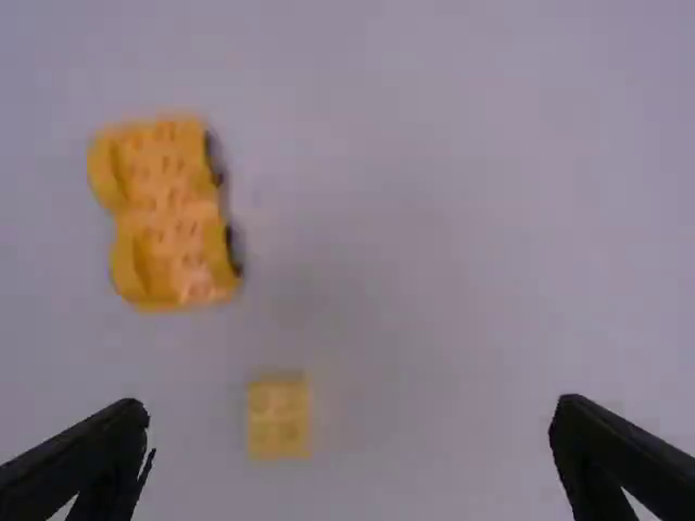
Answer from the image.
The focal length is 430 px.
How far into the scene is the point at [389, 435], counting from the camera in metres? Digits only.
0.248
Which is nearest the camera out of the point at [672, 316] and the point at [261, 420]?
point at [261, 420]
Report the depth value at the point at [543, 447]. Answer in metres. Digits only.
0.259
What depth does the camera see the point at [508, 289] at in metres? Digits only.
0.247
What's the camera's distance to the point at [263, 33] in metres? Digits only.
0.219
